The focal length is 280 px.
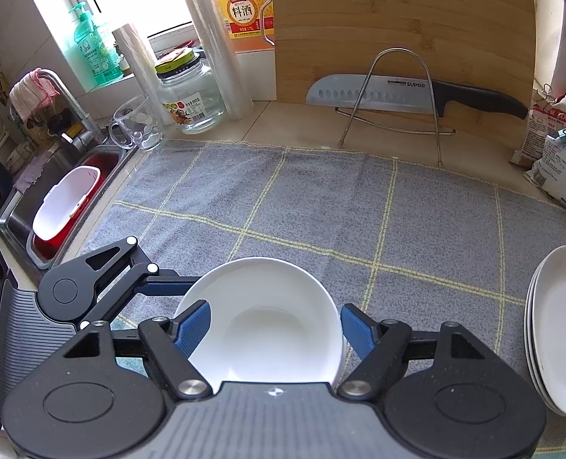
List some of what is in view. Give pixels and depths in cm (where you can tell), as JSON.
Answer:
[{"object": "wire rack", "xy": [401, 61]}, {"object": "wooden cutting board", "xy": [397, 31], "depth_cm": 25.2}, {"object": "knife", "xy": [397, 93], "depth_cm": 29.2}, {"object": "grey cloth", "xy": [322, 196], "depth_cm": 32.8}]

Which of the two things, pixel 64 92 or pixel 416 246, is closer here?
pixel 416 246

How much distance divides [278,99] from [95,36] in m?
0.586

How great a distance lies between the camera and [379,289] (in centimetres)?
25.3

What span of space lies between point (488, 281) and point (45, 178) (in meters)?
1.200

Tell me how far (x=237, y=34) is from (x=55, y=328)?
488 millimetres

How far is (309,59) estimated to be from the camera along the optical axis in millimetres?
320

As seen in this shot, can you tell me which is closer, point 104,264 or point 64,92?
point 104,264

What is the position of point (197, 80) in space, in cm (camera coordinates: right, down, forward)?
(-14.3, -25.4, 40.6)

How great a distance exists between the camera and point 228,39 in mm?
357

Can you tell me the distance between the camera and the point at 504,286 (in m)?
0.220

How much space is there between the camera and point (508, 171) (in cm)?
29.8

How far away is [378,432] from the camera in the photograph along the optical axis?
0.038 m

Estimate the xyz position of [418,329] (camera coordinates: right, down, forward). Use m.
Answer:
(0.126, 0.091, 0.222)

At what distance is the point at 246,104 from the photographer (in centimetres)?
45.8

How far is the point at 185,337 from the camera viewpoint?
0.097 metres

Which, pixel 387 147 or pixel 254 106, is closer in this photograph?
pixel 387 147

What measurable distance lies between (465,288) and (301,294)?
7.71 inches
